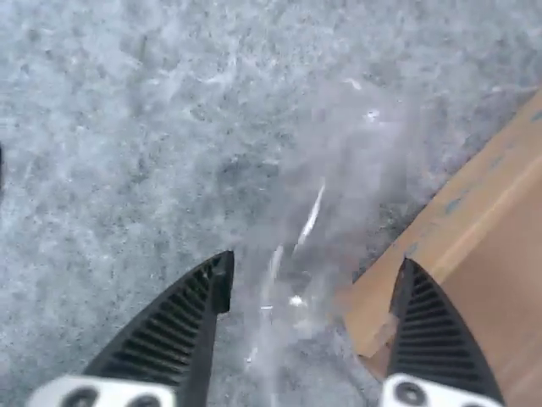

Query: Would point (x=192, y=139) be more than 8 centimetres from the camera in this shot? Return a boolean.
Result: true
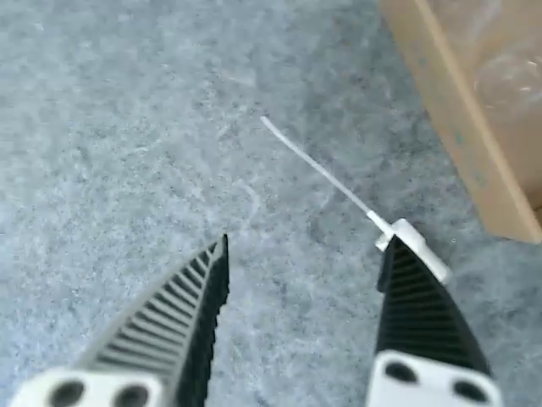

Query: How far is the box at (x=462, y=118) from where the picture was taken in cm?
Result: 18.4 centimetres
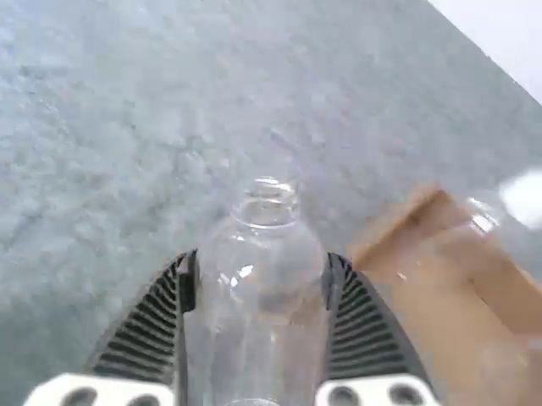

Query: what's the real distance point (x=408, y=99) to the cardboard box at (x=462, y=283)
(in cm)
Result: 17.0 centimetres
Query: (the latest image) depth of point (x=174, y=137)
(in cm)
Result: 29.6 centimetres
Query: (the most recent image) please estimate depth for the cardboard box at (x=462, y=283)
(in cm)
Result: 29.2 centimetres
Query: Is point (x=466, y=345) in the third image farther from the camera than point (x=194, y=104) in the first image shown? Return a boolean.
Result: true
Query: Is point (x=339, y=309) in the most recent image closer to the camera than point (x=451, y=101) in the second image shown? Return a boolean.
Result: true
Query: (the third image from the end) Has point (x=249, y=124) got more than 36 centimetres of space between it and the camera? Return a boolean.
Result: false
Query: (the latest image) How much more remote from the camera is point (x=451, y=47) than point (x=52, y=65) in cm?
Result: 9.4 centimetres
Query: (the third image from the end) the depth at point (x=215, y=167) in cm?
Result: 18.0 centimetres
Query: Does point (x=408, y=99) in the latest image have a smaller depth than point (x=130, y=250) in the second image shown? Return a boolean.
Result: false
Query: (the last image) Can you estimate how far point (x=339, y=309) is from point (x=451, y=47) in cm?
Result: 38.7 centimetres
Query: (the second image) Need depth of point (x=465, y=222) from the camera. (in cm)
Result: 22.5 centimetres
